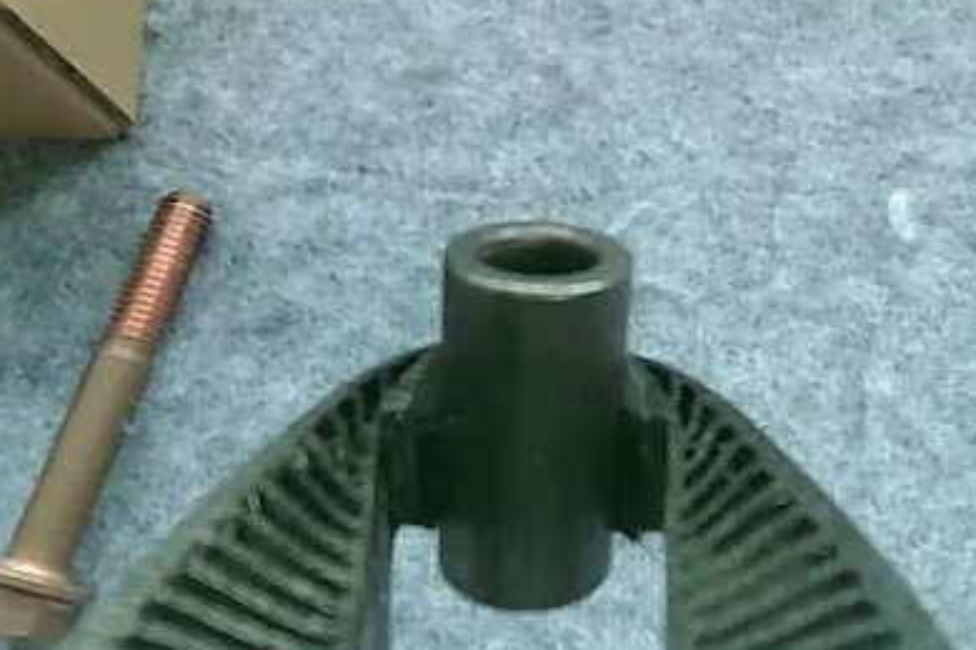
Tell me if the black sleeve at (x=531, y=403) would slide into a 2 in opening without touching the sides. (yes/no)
yes
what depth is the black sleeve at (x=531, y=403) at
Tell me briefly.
The range from the camera to the black sleeve at (x=531, y=403) is 0.107 m.
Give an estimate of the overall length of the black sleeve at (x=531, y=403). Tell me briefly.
End to end, the black sleeve at (x=531, y=403) spans about 0.038 m.
